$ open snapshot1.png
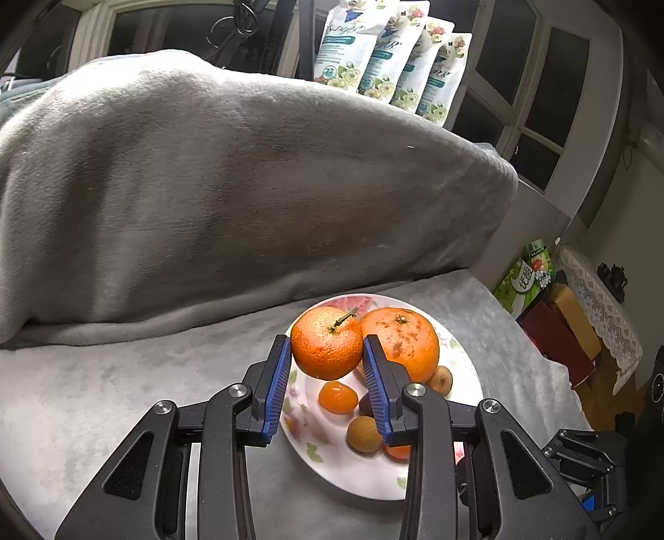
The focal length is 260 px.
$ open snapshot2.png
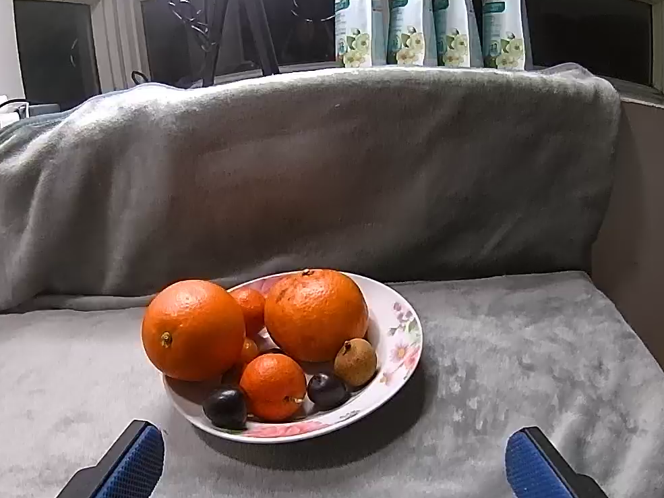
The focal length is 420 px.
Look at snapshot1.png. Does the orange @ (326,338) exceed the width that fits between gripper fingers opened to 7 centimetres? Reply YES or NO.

NO

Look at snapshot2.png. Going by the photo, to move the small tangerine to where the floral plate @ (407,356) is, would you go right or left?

right

